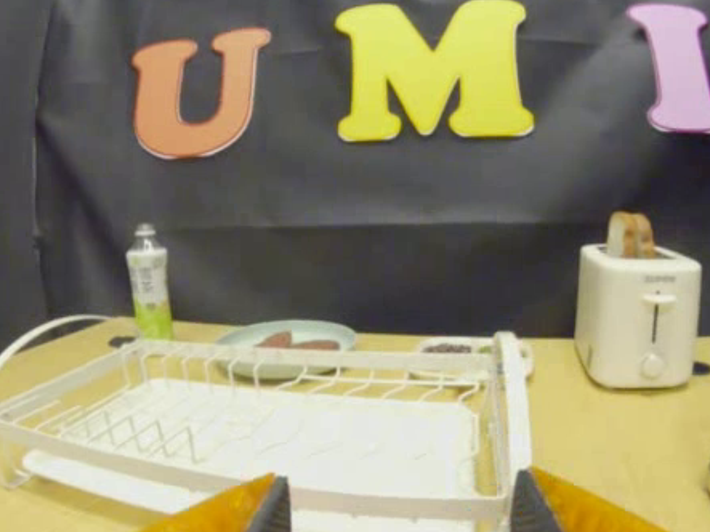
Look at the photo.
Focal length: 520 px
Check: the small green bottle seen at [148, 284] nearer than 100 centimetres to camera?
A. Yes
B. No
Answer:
A
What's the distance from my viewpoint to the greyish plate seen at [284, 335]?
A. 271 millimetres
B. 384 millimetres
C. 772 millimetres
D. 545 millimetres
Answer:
C
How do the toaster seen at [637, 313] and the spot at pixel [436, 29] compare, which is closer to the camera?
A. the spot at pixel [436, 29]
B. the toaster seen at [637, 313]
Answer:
B
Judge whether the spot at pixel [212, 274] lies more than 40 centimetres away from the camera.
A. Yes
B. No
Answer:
A
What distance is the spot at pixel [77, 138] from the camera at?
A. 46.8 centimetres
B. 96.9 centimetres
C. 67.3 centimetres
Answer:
B
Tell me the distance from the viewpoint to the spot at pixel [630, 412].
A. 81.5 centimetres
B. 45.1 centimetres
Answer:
B
